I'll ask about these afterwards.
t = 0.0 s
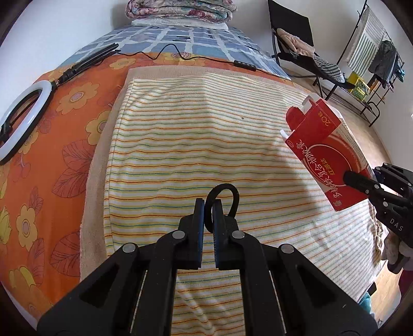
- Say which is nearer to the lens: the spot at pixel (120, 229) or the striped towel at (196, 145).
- the spot at pixel (120, 229)
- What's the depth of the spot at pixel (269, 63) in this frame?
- around 54.2 centimetres
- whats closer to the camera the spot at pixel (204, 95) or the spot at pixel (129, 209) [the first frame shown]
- the spot at pixel (129, 209)
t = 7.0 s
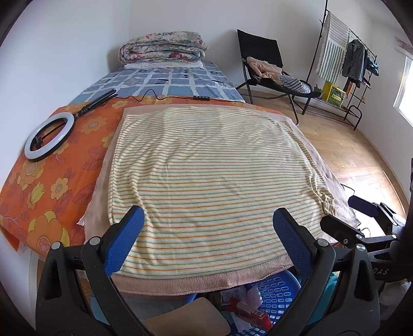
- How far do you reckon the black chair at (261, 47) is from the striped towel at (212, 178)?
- around 176.7 centimetres
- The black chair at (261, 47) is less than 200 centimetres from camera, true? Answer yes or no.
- yes
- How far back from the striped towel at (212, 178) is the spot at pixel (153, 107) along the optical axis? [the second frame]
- around 17.3 centimetres
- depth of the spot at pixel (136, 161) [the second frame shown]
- around 32.6 centimetres
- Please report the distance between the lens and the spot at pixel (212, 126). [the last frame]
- around 45.8 centimetres
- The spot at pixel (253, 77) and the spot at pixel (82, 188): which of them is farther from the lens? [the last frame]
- the spot at pixel (253, 77)
